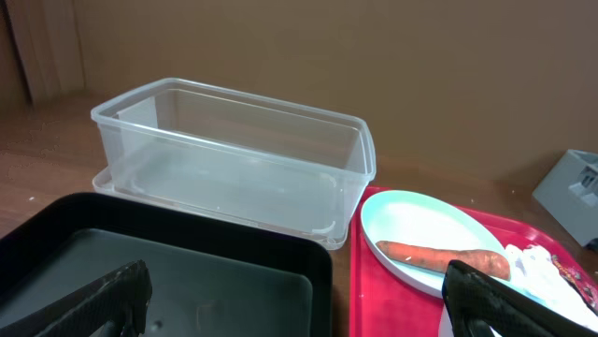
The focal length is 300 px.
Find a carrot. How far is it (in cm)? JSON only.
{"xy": [433, 258], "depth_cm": 33.4}
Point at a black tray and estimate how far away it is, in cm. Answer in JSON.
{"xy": [241, 277], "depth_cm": 29.4}
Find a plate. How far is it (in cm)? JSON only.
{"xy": [407, 218], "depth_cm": 42.7}
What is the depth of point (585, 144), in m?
0.547
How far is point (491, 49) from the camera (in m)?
0.499
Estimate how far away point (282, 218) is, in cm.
35.7
